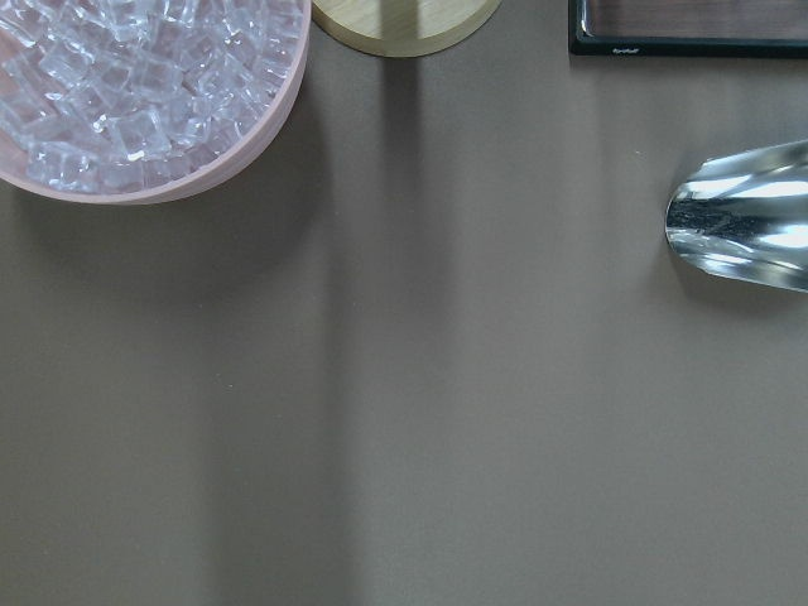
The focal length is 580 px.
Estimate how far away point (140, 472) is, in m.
0.36
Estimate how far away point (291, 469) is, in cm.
36.4
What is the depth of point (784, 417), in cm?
36.6
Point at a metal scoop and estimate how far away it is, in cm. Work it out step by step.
Pixel: (745, 227)
Opposite edges: (736, 154), (736, 279)
Size in the image = 279 - 154 = 125 px
True size ≈ 7.6 cm
Distance = focal length × true size / size in the image = 580 × 7.6 / 125 = 35.3 cm
